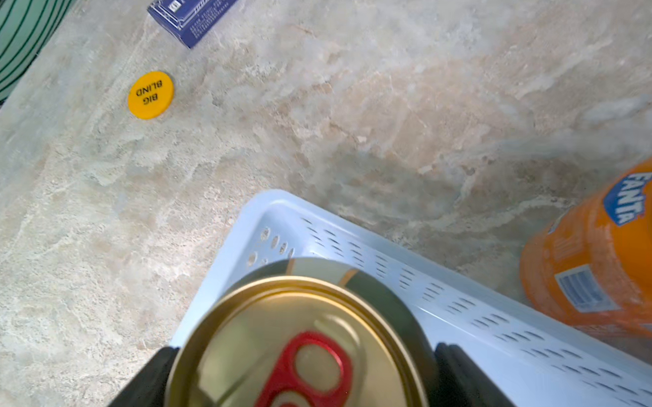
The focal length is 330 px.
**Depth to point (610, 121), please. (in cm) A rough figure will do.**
26cm

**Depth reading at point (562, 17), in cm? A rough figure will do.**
30cm

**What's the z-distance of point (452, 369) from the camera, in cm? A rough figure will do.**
8cm

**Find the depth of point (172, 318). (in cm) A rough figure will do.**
25cm

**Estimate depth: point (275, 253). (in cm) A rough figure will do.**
21cm

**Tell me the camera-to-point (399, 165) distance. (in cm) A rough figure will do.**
27cm

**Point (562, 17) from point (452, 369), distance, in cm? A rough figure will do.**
33cm

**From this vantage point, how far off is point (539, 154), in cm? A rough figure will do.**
25cm

